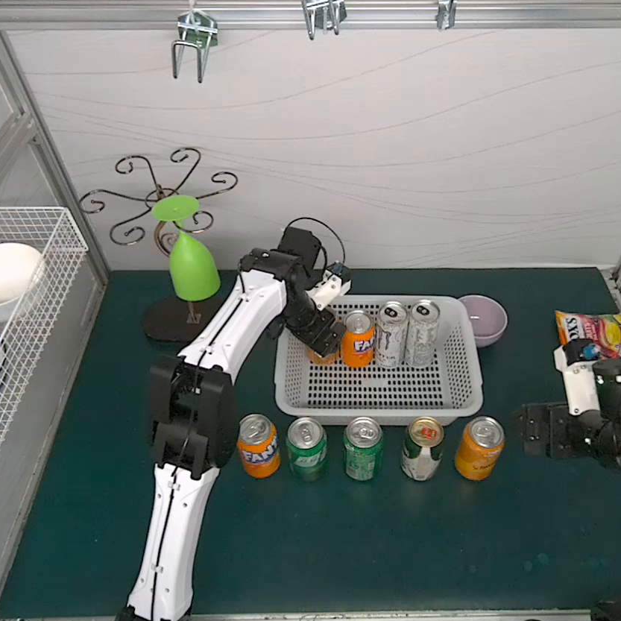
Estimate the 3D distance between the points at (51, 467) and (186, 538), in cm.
44.5
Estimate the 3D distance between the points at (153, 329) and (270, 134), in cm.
45.8
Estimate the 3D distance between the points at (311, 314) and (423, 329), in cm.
21.2
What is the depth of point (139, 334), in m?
1.133
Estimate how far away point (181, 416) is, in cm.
63.1
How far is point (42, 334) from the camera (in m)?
0.706
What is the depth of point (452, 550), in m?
0.851
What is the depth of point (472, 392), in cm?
94.0
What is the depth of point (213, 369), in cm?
61.1
